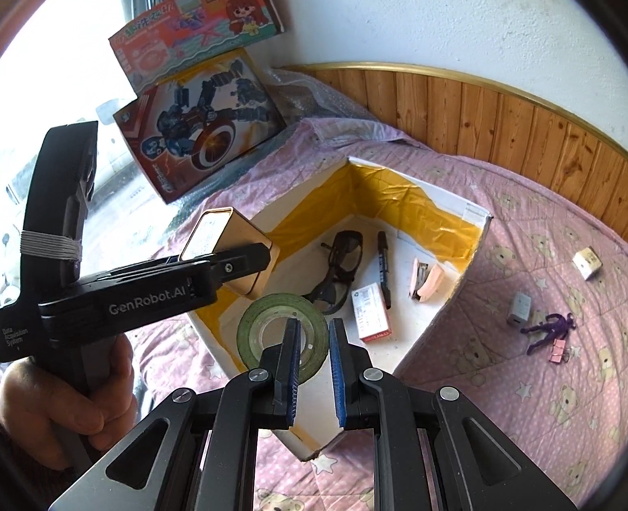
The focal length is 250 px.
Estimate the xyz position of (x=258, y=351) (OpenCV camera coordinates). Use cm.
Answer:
(-3.1, 5.3, 12.9)

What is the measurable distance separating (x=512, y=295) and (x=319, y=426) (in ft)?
1.055

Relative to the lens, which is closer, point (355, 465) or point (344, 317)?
point (355, 465)

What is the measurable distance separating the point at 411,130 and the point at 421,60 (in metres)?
0.211

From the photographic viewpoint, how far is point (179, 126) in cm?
55.2

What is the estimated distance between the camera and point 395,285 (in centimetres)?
33.6

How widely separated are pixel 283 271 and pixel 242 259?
232 millimetres

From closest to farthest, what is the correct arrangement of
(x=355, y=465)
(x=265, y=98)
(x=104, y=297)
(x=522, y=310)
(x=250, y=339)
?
1. (x=104, y=297)
2. (x=250, y=339)
3. (x=355, y=465)
4. (x=522, y=310)
5. (x=265, y=98)

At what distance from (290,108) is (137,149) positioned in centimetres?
47.9

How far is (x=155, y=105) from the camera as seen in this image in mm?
493

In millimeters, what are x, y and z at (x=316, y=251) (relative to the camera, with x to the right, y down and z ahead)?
(4, -6, 399)

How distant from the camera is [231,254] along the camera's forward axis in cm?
14.2

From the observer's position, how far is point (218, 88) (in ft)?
1.879

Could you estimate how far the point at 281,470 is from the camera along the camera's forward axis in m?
0.195

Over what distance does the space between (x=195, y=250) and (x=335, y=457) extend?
24.3cm

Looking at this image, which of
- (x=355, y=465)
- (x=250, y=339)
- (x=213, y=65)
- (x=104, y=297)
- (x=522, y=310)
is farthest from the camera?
(x=213, y=65)

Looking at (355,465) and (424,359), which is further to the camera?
(424,359)

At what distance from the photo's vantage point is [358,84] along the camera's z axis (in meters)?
0.596

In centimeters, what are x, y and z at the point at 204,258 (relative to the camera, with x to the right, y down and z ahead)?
(-5.7, 0.1, 12.3)

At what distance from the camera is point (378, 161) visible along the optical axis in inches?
22.21

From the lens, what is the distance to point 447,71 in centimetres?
41.1

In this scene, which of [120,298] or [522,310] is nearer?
[120,298]

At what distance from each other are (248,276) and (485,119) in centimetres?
62.5
